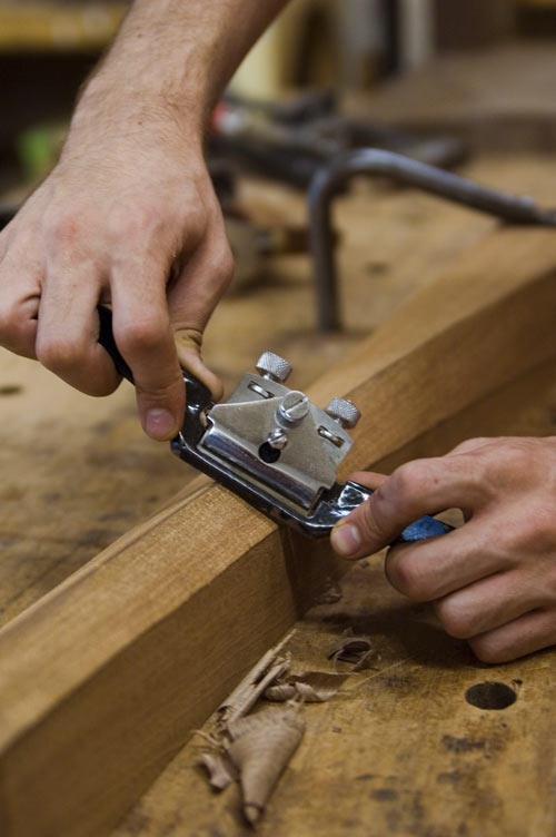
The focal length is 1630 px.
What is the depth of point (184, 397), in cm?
67.9
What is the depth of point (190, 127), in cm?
75.2
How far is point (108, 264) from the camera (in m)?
0.670
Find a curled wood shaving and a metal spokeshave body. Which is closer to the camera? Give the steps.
Curled wood shaving: pixel (262, 752), depth ≈ 59.1 cm
Metal spokeshave body: pixel (278, 451), depth ≈ 67.3 cm
Depths: 59.1 < 67.3
Answer: curled wood shaving
